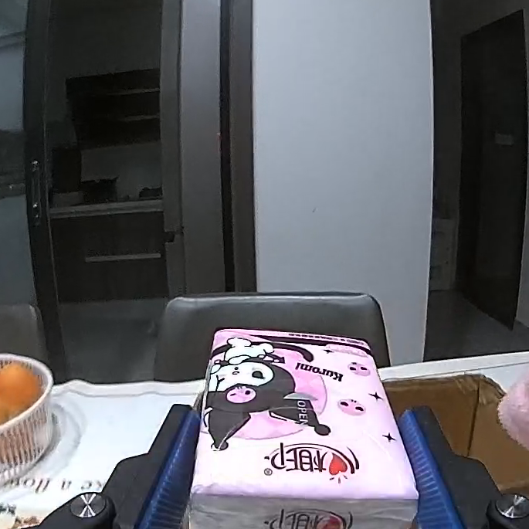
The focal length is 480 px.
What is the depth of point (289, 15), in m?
1.303
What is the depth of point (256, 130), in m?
1.391
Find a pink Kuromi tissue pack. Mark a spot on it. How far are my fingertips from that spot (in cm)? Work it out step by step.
Where the fingertips would meet: pixel (299, 419), depth: about 13.1 cm
Pink Kuromi tissue pack: pixel (303, 469), depth: about 9.9 cm
Ahead = object depth - fingertip depth = 9.9 - 13.1 = -3.2 cm
Right of the fingertips: about 0.1 cm
Down from the fingertips: about 0.3 cm
Total distance = sqrt(ahead^2 + right^2 + down^2) = sqrt((-3.2)^2 + 0.1^2 + 0.3^2) = 3.2 cm
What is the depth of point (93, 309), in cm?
319.9
